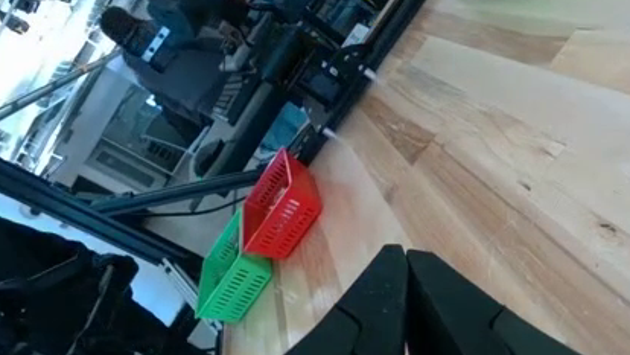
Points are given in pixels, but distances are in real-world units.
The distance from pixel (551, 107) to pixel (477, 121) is 0.083 metres.
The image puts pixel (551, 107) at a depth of 0.342 metres.
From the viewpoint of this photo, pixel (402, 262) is 0.093 metres away.
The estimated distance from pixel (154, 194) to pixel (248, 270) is 0.236 metres.
